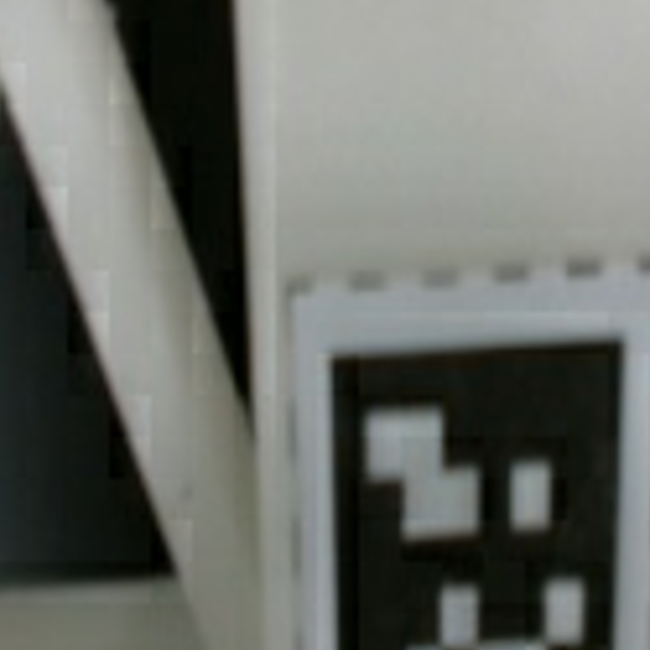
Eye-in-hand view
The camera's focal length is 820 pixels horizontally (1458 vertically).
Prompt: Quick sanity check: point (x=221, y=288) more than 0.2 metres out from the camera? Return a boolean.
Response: False

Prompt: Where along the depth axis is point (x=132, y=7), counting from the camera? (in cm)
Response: Estimated at 12 centimetres.

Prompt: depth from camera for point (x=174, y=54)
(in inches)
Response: Roughly 5 inches.

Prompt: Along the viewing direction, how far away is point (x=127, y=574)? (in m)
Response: Somewhere near 0.13 metres.

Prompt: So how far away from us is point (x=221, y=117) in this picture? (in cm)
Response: Looks like 12 centimetres.

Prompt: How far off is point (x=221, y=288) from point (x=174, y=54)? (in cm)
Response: ~2 centimetres

